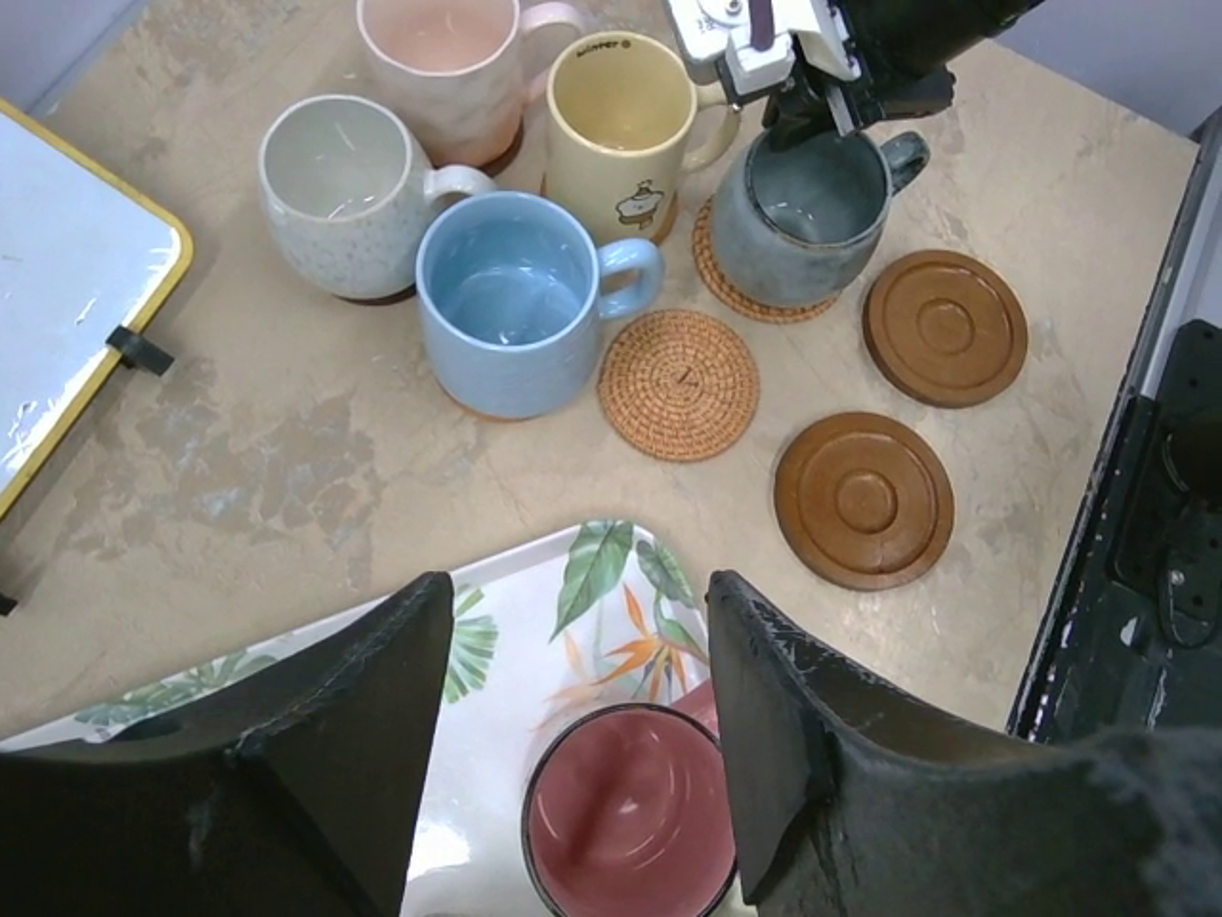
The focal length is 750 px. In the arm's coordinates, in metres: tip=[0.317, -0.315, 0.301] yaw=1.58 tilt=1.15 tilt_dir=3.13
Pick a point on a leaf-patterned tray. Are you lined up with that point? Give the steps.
Leaf-patterned tray: pixel (583, 619)
Spot straight below the gripper: (565, 664)
Offset right in the image ≈ 0.009 m
Offset up in the image ≈ 0.024 m
Image right, in the arm's axes = (cos(yaw), sin(yaw)) = (cos(1.58), sin(1.58)) = (-0.009, 1.000)
Image up, in the arm's axes = (-sin(yaw), cos(yaw)) = (-1.000, -0.009)
Move = offset right × image right + offset up × image up = 0.009 × (-0.009, 1.000) + 0.024 × (-1.000, -0.009) = (-0.024, 0.009) m
New position = tip + move = (0.317, -0.315) + (-0.024, 0.009) = (0.293, -0.306) m
Length of the move = √((-0.024)² + 0.009²) = 0.026 m
Lined up (within 0.02 m)? 0.026 ≥ 0.02, so no
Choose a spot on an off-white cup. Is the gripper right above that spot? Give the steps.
Off-white cup: pixel (354, 191)
Spot straight below the gripper: (565, 664)
Offset right in the image ≈ -0.136 m
Offset up in the image ≈ 0.271 m
Image right, in the arm's axes = (cos(yaw), sin(yaw)) = (cos(1.58), sin(1.58)) = (-0.009, 1.000)
Image up, in the arm's axes = (-sin(yaw), cos(yaw)) = (-1.000, -0.009)
Move = offset right × image right + offset up × image up = -0.136 × (-0.009, 1.000) + 0.271 × (-1.000, -0.009) = (-0.270, -0.138) m
New position = tip + move = (0.317, -0.315) + (-0.270, -0.138) = (0.047, -0.453) m
Length of the move = √((-0.270)² + (-0.138)²) = 0.303 m
Lined up (within 0.02 m)? 0.303 ≥ 0.02, so no
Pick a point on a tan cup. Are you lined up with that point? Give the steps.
Tan cup: pixel (625, 104)
Spot straight below the gripper: (565, 664)
Offset right in the image ≈ 0.026 m
Offset up in the image ≈ 0.324 m
Image right, in the arm's axes = (cos(yaw), sin(yaw)) = (cos(1.58), sin(1.58)) = (-0.009, 1.000)
Image up, in the arm's axes = (-sin(yaw), cos(yaw)) = (-1.000, -0.009)
Move = offset right × image right + offset up × image up = 0.026 × (-0.009, 1.000) + 0.324 × (-1.000, -0.009) = (-0.324, 0.023) m
New position = tip + move = (0.317, -0.315) + (-0.324, 0.023) = (-0.007, -0.292) m
Length of the move = √((-0.324)² + 0.023²) = 0.325 m
Lined up (within 0.02 m)? 0.325 ≥ 0.02, so no
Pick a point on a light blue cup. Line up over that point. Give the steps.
Light blue cup: pixel (510, 272)
Spot straight below the gripper: (565, 664)
Offset right in the image ≈ -0.040 m
Offset up in the image ≈ 0.229 m
Image right, in the arm's axes = (cos(yaw), sin(yaw)) = (cos(1.58), sin(1.58)) = (-0.009, 1.000)
Image up, in the arm's axes = (-sin(yaw), cos(yaw)) = (-1.000, -0.009)
Move = offset right × image right + offset up × image up = -0.040 × (-0.009, 1.000) + 0.229 × (-1.000, -0.009) = (-0.229, -0.042) m
New position = tip + move = (0.317, -0.315) + (-0.229, -0.042) = (0.088, -0.357) m
Length of the move = √((-0.229)² + (-0.042)²) = 0.233 m
Lined up to begin with (within 0.02 m)? 0.233 ≥ 0.02, so no
